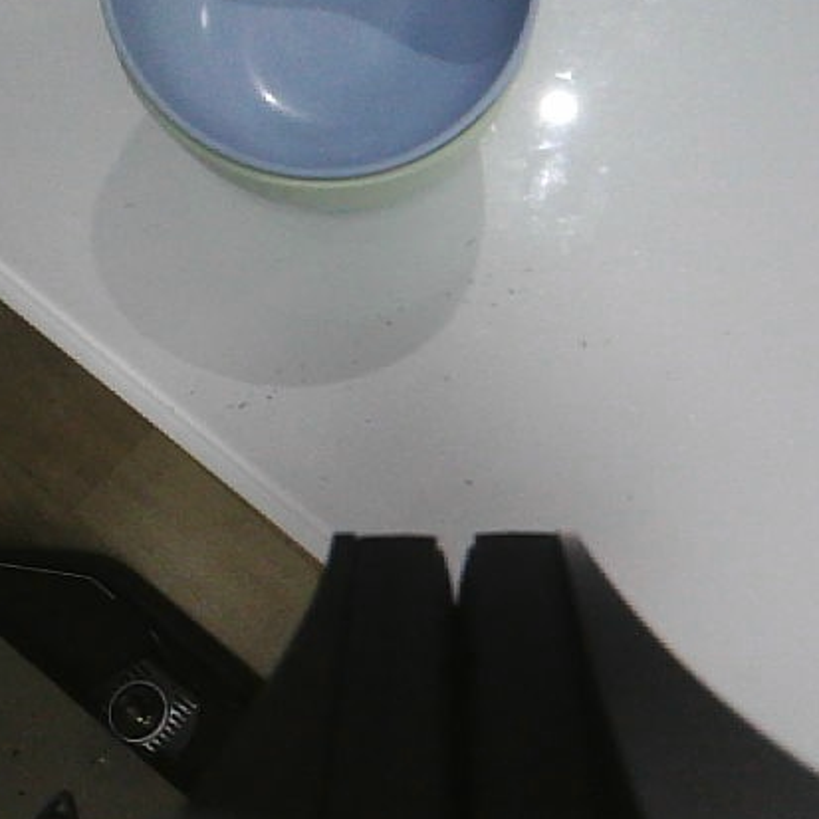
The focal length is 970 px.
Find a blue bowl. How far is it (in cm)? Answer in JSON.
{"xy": [318, 34], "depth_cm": 35.8}
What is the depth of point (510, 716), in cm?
8.5
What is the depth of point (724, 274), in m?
0.355
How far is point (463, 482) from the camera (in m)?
0.328
